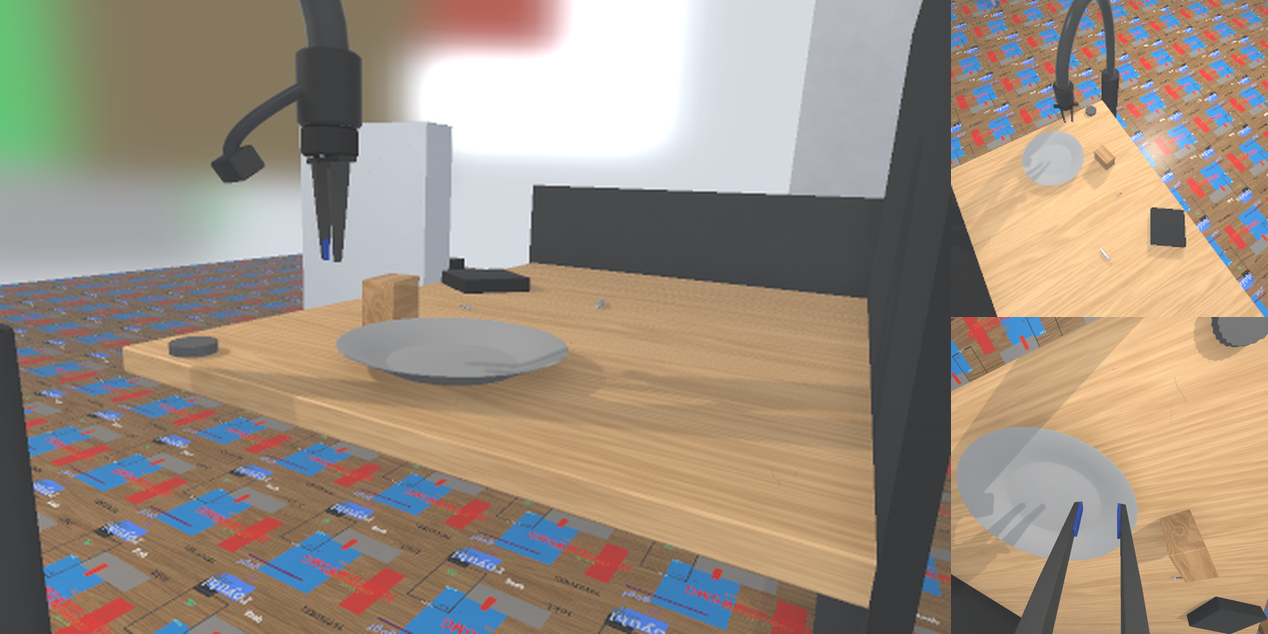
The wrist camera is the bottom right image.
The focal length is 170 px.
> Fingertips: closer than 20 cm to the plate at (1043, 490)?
Yes.
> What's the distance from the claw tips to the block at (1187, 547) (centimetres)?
The gap is 15.7 cm.
